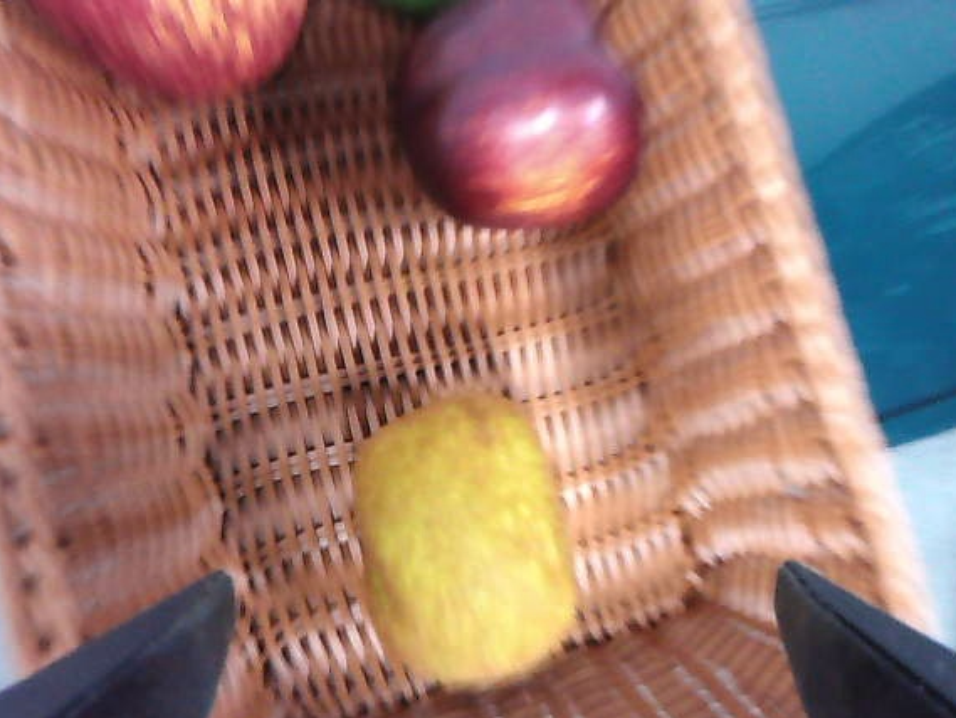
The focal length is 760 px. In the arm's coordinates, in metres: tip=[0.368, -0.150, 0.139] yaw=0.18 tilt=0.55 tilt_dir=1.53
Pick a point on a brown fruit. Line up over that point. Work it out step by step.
Brown fruit: at (459, 535)
Where the gripper would land: (483, 575)
Offset right in the picture ≈ -0.005 m
Offset up in the picture ≈ 0.009 m
Picture right, in the arm's axes = (cos(yaw), sin(yaw)) = (cos(0.18), sin(0.18)) = (0.984, 0.179)
Picture up, in the arm's axes = (-sin(yaw), cos(yaw)) = (-0.179, 0.984)
Move = offset right · picture right + offset up · picture up = -0.005 · (0.984, 0.179) + 0.009 · (-0.179, 0.984) = (-0.007, 0.008) m
Target = tip + move = (0.368, -0.150) + (-0.007, 0.008) = (0.361, -0.142) m
Distance to move = √((-0.007)² + 0.008²) = 0.011 m
Already lined up (within 0.02 m)? 0.011 < 0.02, so yes
